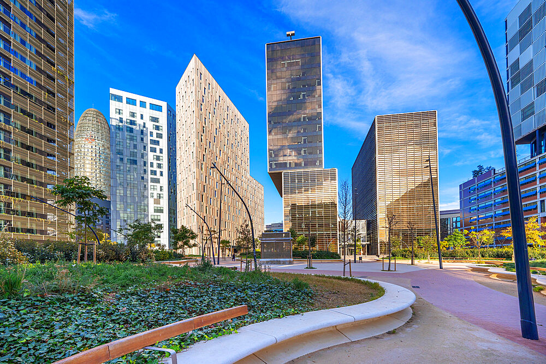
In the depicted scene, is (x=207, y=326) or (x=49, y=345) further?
(x=207, y=326)

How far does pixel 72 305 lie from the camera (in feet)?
18.2

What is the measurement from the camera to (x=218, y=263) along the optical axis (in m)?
32.5

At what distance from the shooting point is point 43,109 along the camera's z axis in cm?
5353

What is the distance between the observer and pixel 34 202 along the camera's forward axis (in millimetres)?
50125

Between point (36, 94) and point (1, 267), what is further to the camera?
point (36, 94)

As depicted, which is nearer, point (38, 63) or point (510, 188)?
point (510, 188)

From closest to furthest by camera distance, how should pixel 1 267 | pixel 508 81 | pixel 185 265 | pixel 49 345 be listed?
1. pixel 49 345
2. pixel 1 267
3. pixel 185 265
4. pixel 508 81

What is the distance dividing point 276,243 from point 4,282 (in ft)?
91.5

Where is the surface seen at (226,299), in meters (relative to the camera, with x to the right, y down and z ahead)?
(-1.05, 2.67, 7.69)

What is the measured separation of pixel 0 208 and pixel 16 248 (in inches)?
1173

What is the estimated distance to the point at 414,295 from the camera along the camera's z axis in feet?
31.1

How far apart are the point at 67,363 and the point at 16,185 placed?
56.1m

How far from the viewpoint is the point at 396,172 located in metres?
58.1

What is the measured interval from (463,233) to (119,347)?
172ft

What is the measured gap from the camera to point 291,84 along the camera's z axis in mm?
63500

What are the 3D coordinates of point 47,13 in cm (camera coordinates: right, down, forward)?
(-3729, -2794, 5603)

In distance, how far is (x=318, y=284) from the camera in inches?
500

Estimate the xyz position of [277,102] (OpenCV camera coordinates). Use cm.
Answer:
(77, -1497, 6356)

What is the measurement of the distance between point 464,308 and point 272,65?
61631 mm

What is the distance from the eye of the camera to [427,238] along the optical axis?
42.2 metres

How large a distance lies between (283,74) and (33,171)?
146 ft

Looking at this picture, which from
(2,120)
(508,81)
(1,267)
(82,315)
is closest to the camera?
(82,315)
